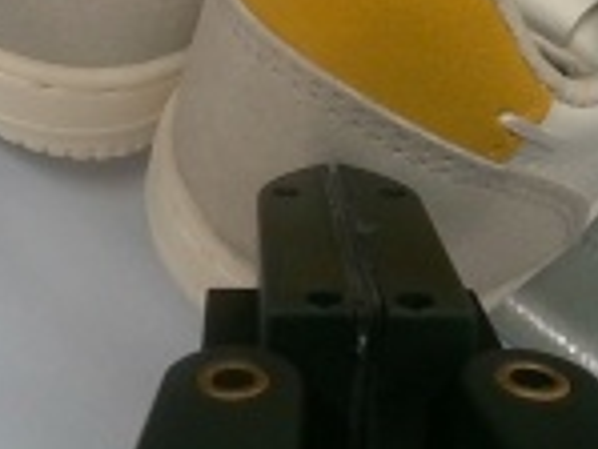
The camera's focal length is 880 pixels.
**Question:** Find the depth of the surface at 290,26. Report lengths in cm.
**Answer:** Approximately 11.0 centimetres

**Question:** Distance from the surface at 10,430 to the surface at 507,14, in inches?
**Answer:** Approximately 4.0 inches

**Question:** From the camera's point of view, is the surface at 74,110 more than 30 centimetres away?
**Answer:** No

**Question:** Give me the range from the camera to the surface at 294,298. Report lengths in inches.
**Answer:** Approximately 3.1 inches

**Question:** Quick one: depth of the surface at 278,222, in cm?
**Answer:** Approximately 9.1 centimetres

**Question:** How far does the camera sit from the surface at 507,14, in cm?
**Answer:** Approximately 9.4 centimetres

